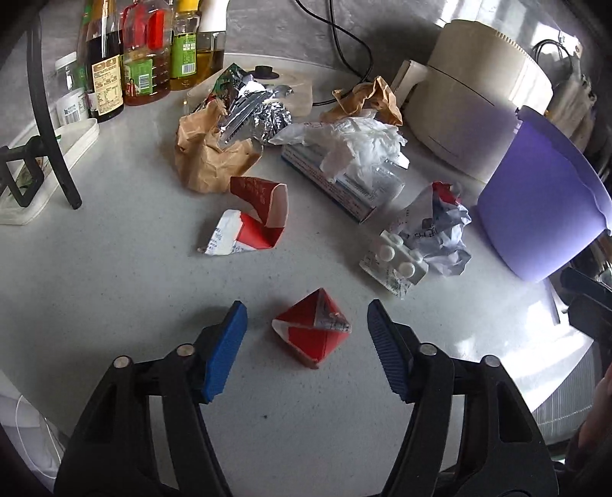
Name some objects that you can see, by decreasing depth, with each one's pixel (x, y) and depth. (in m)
- crumpled silver wrapper: [267, 119], 0.203 m
- crumpled brown paper: [379, 95], 0.185 m
- crumpled white plastic bag: [354, 146], 0.170 m
- crumpled brown paper: [201, 165], 0.153 m
- crumpled white plastic bag: [433, 225], 0.144 m
- red white paper scrap: [236, 231], 0.144 m
- red white paper scrap: [314, 326], 0.120 m

